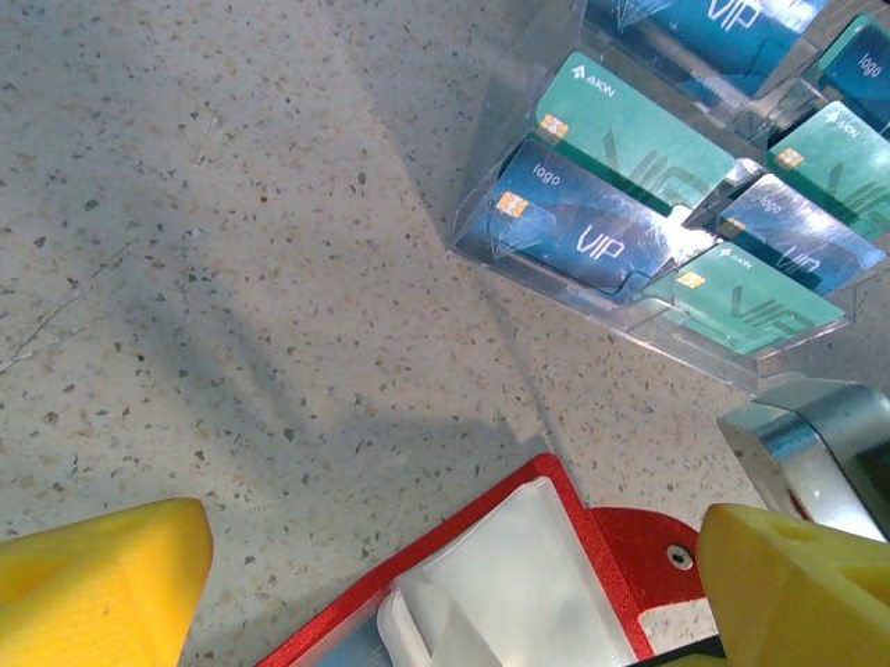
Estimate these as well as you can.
(1) how far ahead along the gripper direction is the red card holder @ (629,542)
[inches] Just the number.
Solution: 3.7
(2) How far off is the blue VIP credit card @ (771,221) from whoever took this picture? [inches] Just the number.
Solution: 9.3
(3) Compared with the jaws, is the red card holder on the left or the right?
Solution: right
(4) What translation, sideways and vertical only, points the jaws at the blue VIP credit card @ (771,221)? [inches]
Solution: right: 5.5 / up: 0.3
